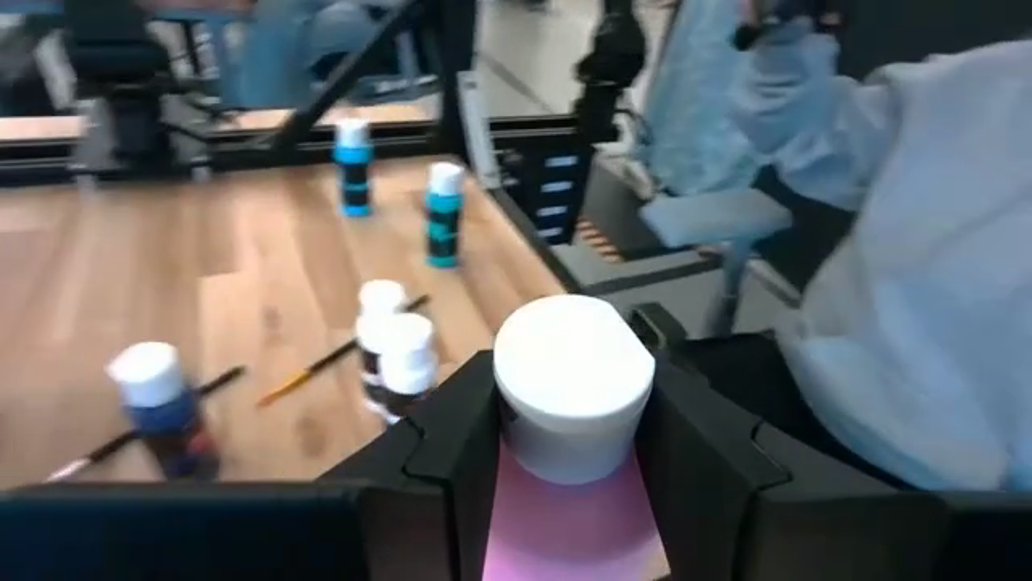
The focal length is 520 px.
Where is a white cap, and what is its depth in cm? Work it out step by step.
Pixel: (145, 372)
Opposite edges: (133, 345), (163, 404)
Apparent span = sqrt((163 - 133)^2 + (404 - 345)^2) = 66 px
True span ≈ 3.4 cm
Distance = focal length * true span / apparent span = 520 * 3.4 / 66 = 26.8 cm
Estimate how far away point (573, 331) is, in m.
0.103
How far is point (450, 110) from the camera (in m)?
0.687
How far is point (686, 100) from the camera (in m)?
2.182
